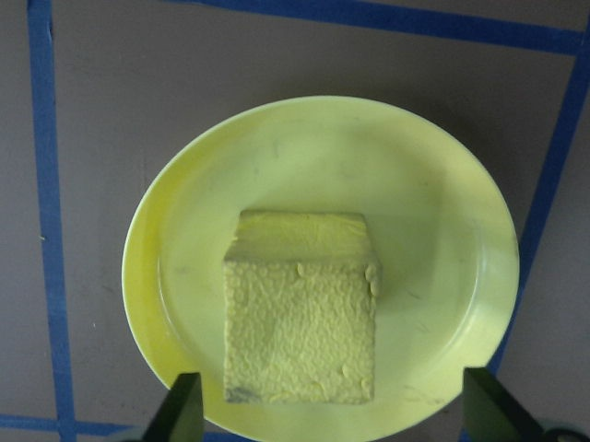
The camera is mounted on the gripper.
What's the depth of point (x=116, y=172) in this frame?
[1] 33.2 cm
[2] 20.0 cm
Answer:
2
Of point (x=469, y=413) and point (x=119, y=128), which sits deeper in the scene?
[1] point (x=469, y=413)
[2] point (x=119, y=128)
Answer:
2
depth from camera for point (x=350, y=274)
[1] 15.2 cm
[2] 26.3 cm
Answer:
1
Of point (x=286, y=332) and point (x=260, y=424), which one is farther from the camera?
[1] point (x=260, y=424)
[2] point (x=286, y=332)
Answer:
1
What's the depth to point (x=176, y=270)?
[1] 21.4 cm
[2] 44.9 cm
Answer:
1
What's the as-the-crow-flies distance from point (x=119, y=128) to point (x=260, y=424)?
[1] 74.1 cm
[2] 8.1 cm
[3] 35.4 cm
[4] 16.9 cm
Answer:
4
